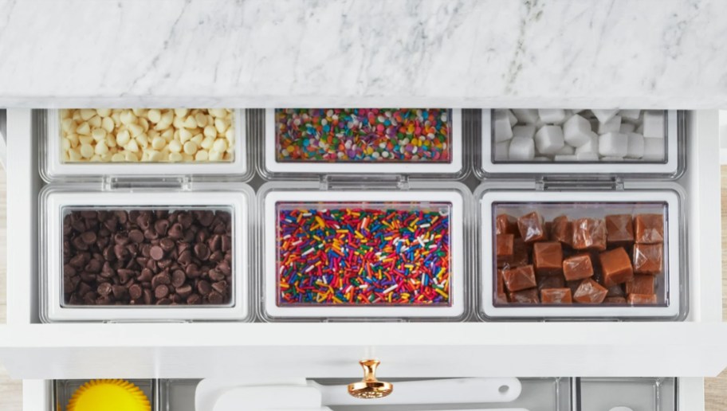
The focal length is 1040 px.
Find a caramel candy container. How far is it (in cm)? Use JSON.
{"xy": [582, 253], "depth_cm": 77.5}
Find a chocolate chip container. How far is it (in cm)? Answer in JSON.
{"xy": [144, 252], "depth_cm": 76.9}
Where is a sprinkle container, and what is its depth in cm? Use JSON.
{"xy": [363, 252], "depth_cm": 77.4}
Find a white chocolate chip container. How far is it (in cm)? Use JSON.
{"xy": [147, 154], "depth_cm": 77.3}
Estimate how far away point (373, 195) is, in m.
0.776
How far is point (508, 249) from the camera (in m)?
0.774
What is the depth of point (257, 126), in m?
0.786
